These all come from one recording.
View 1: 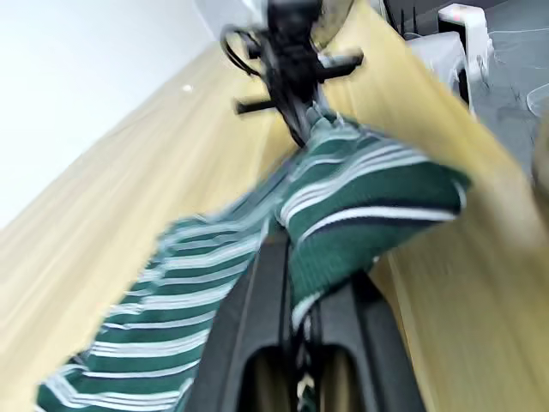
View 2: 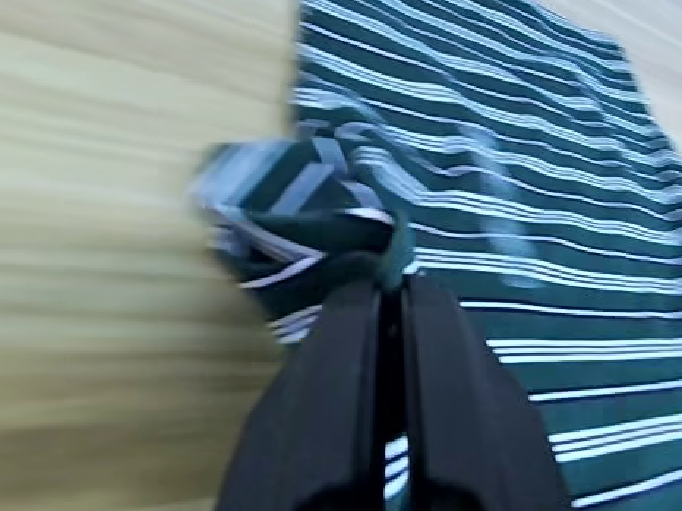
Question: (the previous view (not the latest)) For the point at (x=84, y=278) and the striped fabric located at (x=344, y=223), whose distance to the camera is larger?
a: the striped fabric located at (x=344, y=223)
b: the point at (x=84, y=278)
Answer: b

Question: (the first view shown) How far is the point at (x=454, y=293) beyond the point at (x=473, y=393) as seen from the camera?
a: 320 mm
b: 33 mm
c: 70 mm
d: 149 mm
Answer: b

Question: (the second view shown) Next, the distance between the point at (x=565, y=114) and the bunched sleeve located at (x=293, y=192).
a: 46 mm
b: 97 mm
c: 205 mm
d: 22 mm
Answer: c

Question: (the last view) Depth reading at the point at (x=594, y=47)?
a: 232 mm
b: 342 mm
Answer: b

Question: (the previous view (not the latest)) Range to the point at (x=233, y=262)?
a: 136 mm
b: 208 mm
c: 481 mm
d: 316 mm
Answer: b

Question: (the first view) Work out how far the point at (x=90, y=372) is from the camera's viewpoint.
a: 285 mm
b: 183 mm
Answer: b

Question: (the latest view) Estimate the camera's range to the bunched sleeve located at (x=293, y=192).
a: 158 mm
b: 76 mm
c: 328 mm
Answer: a

